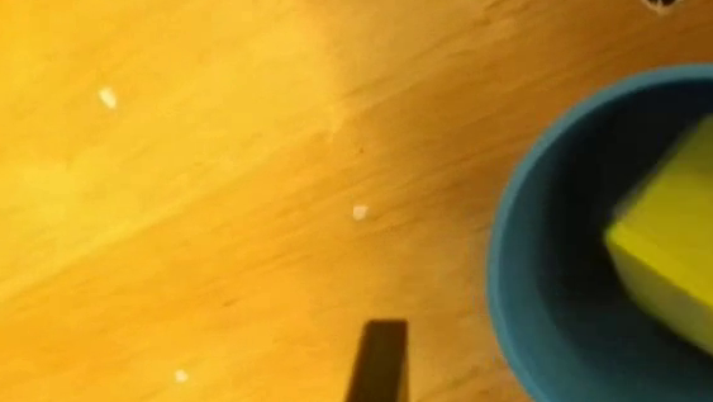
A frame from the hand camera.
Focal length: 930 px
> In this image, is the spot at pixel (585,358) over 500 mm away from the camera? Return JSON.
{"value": false}
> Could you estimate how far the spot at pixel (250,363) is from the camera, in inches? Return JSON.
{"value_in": 12.3}
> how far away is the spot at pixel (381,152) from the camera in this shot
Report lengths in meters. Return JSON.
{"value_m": 0.284}
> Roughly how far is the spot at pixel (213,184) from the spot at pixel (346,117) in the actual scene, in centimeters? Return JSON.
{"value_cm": 5.0}
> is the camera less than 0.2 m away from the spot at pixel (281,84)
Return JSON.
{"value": false}
